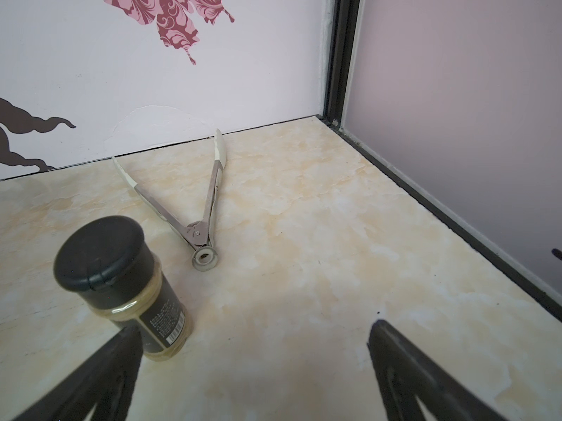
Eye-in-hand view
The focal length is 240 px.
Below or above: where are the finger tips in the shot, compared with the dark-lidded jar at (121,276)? below
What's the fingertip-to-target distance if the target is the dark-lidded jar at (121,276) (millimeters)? approx 67mm
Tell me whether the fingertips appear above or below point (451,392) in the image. above
